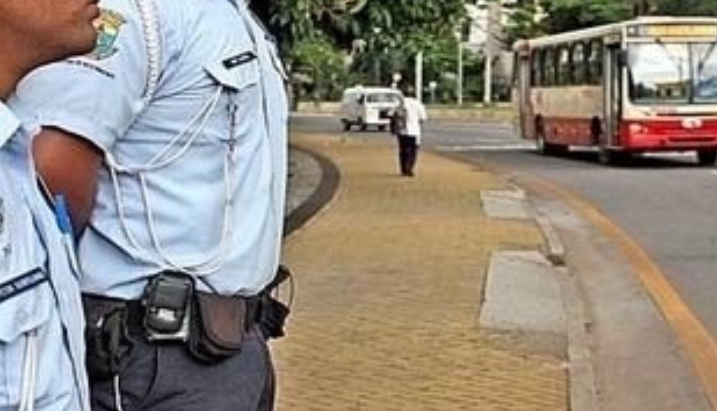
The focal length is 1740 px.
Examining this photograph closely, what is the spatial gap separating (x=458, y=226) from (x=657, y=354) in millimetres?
8211

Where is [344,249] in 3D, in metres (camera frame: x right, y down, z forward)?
(-0.12, 0.40, 15.80)

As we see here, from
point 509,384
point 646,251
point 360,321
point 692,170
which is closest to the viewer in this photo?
point 509,384

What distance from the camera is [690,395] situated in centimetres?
879

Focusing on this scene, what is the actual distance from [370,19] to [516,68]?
2495 cm

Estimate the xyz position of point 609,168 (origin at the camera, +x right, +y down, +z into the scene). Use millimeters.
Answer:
(4767, -712, 32920)

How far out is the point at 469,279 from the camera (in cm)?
1326

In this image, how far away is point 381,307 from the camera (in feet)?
37.9

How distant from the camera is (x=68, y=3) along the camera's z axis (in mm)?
2353

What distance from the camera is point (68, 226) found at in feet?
8.94

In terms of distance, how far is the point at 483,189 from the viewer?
82.9 ft

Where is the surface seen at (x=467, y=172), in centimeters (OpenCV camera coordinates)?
(190, -57, 3036)

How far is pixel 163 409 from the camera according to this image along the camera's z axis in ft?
10.2

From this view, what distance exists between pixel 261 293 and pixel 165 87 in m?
0.45

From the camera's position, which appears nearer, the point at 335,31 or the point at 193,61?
the point at 193,61

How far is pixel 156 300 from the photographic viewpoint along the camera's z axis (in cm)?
312

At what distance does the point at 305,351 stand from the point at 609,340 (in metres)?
2.26

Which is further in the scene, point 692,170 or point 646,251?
point 692,170

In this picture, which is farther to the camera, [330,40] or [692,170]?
[692,170]

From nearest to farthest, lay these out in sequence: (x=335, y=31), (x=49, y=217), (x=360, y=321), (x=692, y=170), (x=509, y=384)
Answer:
(x=49, y=217) < (x=509, y=384) < (x=360, y=321) < (x=335, y=31) < (x=692, y=170)

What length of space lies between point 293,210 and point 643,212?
4.30 meters

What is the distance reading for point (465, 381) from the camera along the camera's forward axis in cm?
871

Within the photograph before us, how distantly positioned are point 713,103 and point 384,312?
21.9 m
